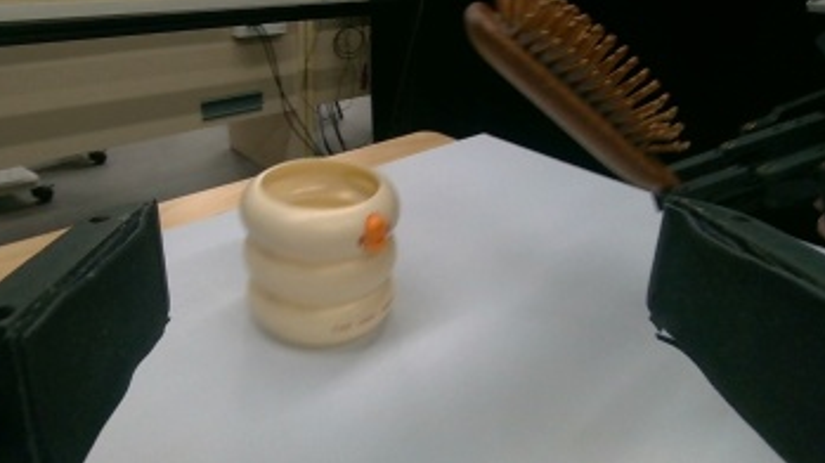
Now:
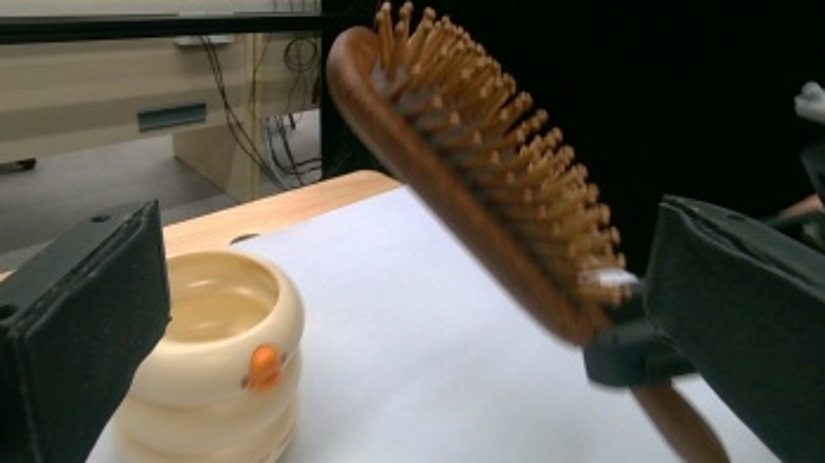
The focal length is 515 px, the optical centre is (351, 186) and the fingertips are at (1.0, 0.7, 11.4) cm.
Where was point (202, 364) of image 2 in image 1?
[326, 224]
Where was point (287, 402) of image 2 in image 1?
[387, 276]
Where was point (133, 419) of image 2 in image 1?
[263, 273]
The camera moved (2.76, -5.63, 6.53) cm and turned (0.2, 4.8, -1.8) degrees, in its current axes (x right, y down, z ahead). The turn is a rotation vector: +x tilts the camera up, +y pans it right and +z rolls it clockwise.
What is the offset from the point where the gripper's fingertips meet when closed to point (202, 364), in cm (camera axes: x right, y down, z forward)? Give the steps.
Match in image 1: (326, 224)
Lens distortion: small
Corrected for the turn = (326, 224) rotated by (-0.2, -4.8, 1.8) degrees = (281, 225)
Disparity in y = 225 - 364 = -139 px
Pixels from centre = 225 - 186 = 39 px
Depth = (focal length * move down - pixels from centre * move ahead) / disparity = (515 * (-5.63) - 39 * 6.53) / (-139) = (-2899.45 - 254.67) / (-139) = -3154.12 / (-139) = 22.7 cm
Right of the camera = (x - centre x) * depth / focal length = (202 - 351) * 22.7 / 515 = -6.6 cm
Down from the camera = (y - centre y) * depth / focal length = (364 - 186) * 22.7 / 515 = 7.8 cm
Offset = (right, down, depth) - fingertips = (-6.6, 7.8, 22.7) - (1.0, 0.7, 11.4) = (-7.6, 7.1, 11.3) cm
Between the fingers? no
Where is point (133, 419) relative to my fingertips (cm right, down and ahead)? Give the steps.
Match in image 1: (263, 273)
Lens distortion: small
Corrected for the turn = (263, 273) rotated by (-0.2, -4.8, 1.8) degrees = (215, 273)
Disparity in y = 273 - 419 = -146 px
Pixels from centre = 273 - 186 = 87 px
Depth = (focal length * move down - pixels from centre * move ahead) / disparity = (515 * (-5.63) - 87 * 6.53) / (-146) = (-2899.45 - 568.11) / (-146) = -3467.56 / (-146) = 23.8 cm
Right of the camera ≈ -10.2 cm
Down from the camera ≈ 10.9 cm
Offset = (right, down, depth) - fingertips = (-10.2, 10.9, 23.8) - (1.0, 0.7, 11.4) = (-11.2, 10.2, 12.4) cm
Between the fingers? no
